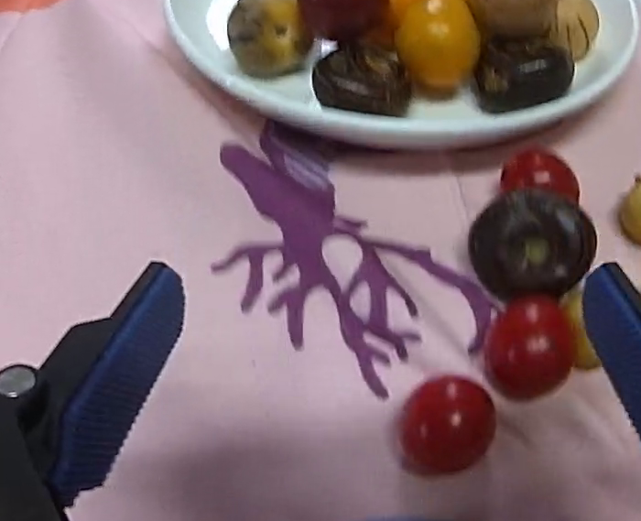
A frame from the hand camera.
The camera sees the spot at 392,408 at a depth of 6.9 inches.
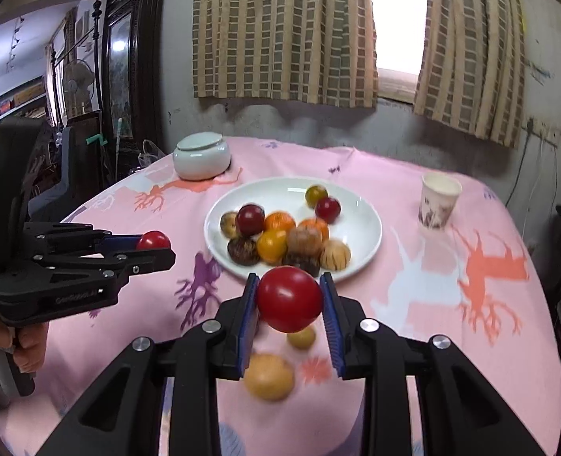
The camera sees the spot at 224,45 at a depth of 34.0 inches.
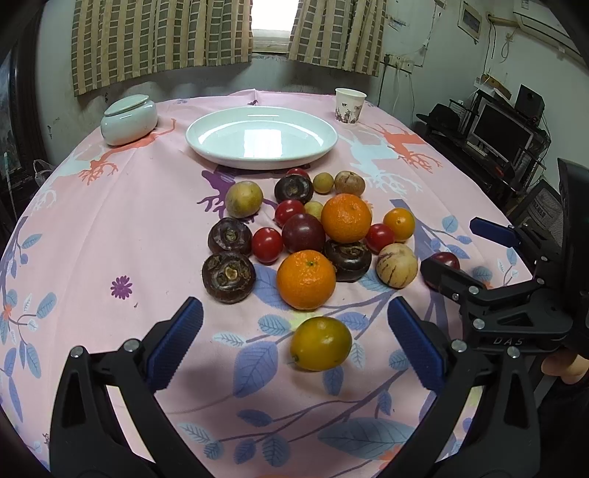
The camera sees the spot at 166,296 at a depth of 6.5 inches.
